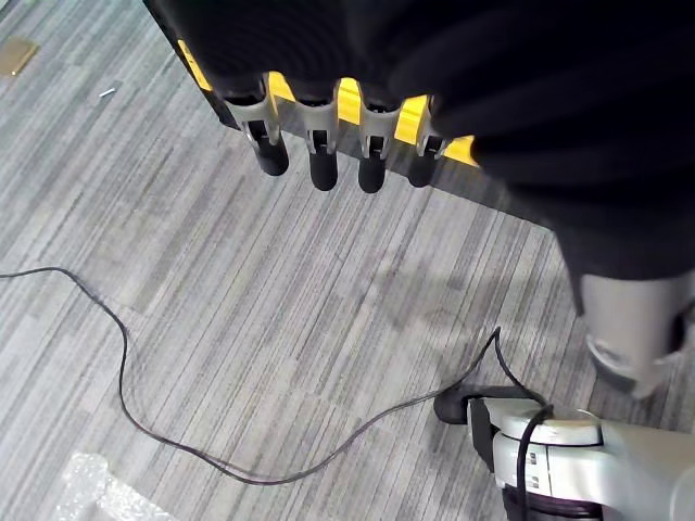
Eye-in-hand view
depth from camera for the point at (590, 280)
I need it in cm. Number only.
11.8
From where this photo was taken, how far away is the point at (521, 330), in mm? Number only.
609
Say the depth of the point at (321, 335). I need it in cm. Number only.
64.2
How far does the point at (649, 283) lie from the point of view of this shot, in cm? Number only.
10.6
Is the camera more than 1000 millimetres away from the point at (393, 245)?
nope
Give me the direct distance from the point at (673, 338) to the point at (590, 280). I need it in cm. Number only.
4.0
